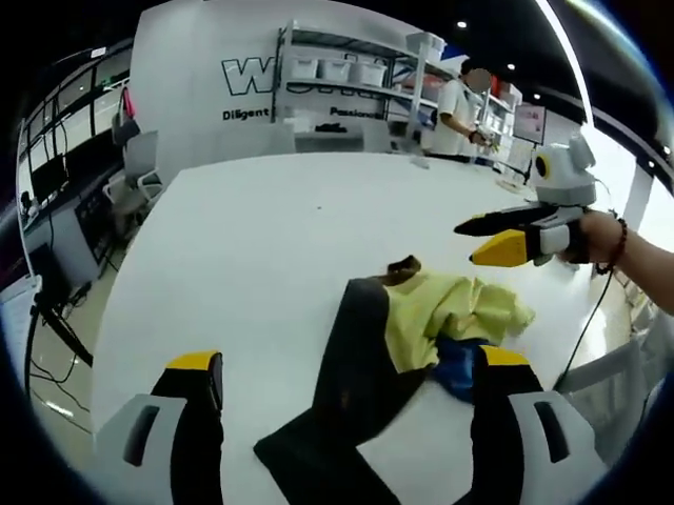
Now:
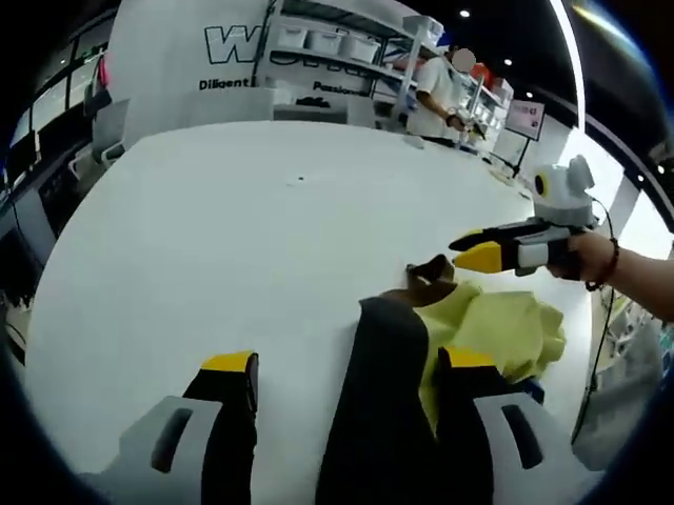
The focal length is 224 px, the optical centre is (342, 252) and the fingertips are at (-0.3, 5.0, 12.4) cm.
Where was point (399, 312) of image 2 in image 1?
[372, 286]
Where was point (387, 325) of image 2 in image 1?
[361, 295]
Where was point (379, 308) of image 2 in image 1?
[359, 285]
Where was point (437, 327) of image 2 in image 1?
[396, 297]
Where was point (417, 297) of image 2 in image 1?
[391, 280]
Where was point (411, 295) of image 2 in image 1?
[387, 279]
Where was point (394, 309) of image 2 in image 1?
[369, 285]
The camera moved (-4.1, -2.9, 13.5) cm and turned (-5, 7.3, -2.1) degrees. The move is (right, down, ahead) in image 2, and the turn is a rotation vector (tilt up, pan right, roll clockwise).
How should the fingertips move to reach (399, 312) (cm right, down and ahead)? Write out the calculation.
Match in image 1: (372, 286)
Lens distortion: small
Corrected for the turn = (372, 286) rotated by (5, -7.3, 2.1) degrees = (342, 267)
Parallax in x = 342 - 399 = -57 px
Pixels from centre = 342 - 342 = 0 px
Depth = (focal length * move right - pixels from centre * move ahead) / parallax = (224 * (-4.1) - 0 * 13.5) / (-57) = (-918.4 - 0) / (-57) = -918.4 / (-57) = 16.1 cm
Right of the camera: about 4.3 cm
Down from the camera: about 4.6 cm
From the fingertips = (right, down, depth) - fingertips = (4.3, 4.6, 16.1) - (-0.3, 5.0, 12.4) = (4.6, -0.4, 3.7) cm
Between the fingers? no
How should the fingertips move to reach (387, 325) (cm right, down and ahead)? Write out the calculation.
Match in image 1: (361, 295)
Lens distortion: small
Corrected for the turn = (361, 295) rotated by (5, -7.3, 2.1) degrees = (331, 275)
Parallax in x = 331 - 387 = -56 px
Pixels from centre = 331 - 342 = -11 px
Depth = (focal length * move right - pixels from centre * move ahead) / parallax = (224 * (-4.1) - (-11) * 13.5) / (-56) = (-918.4 - (-148.5)) / (-56) = -769.9 / (-56) = 13.7 cm
Right of the camera: about 2.9 cm
Down from the camera: about 4.8 cm
From the fingertips = (right, down, depth) - fingertips = (2.9, 4.8, 13.7) - (-0.3, 5.0, 12.4) = (3.2, -0.2, 1.3) cm
Between the fingers? maybe
